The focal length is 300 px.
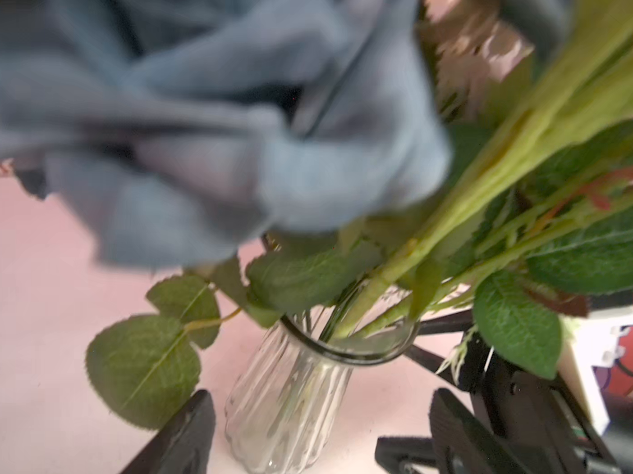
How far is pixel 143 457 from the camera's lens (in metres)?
0.070

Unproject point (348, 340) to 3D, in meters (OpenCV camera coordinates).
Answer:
(0.017, 0.050, 0.155)

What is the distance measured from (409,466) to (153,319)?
14.6 centimetres

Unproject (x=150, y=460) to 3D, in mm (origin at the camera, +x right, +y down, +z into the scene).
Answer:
(-37, 47, 69)

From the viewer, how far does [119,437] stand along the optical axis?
27.1 centimetres

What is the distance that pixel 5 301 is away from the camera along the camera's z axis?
322mm

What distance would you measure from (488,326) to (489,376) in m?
0.117

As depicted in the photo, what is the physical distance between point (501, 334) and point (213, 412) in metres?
0.123

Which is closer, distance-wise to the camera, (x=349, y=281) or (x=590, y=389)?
(x=349, y=281)

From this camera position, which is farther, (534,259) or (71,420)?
(71,420)

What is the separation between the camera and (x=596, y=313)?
0.461 ft

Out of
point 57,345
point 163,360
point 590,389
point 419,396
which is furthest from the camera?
point 419,396

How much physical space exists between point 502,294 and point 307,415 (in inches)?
6.76

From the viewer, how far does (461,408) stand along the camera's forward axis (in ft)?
0.262

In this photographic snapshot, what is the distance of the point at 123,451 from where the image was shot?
265 millimetres

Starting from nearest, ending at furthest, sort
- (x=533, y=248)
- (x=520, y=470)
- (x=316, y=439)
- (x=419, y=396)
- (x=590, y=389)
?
1. (x=520, y=470)
2. (x=533, y=248)
3. (x=590, y=389)
4. (x=316, y=439)
5. (x=419, y=396)

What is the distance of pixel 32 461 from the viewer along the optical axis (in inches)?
9.66

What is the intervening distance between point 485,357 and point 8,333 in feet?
1.432

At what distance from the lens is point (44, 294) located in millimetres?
338

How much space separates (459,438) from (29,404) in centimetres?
35.8

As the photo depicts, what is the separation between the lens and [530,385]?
168 mm

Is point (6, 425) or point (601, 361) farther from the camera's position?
point (6, 425)

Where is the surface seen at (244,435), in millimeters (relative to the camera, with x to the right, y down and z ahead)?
(-63, 163, 267)
